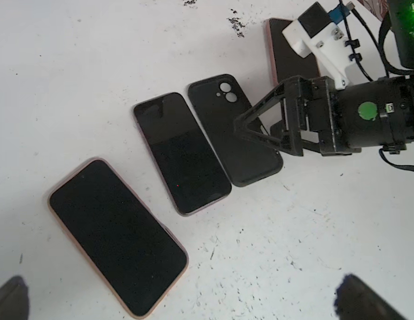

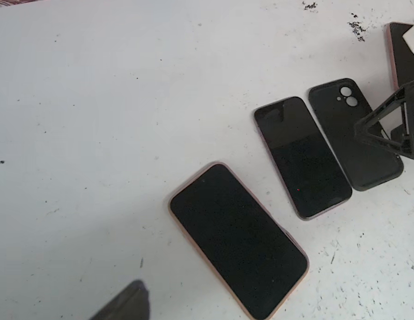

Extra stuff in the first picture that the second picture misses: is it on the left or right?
right
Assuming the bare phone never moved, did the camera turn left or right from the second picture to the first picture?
right
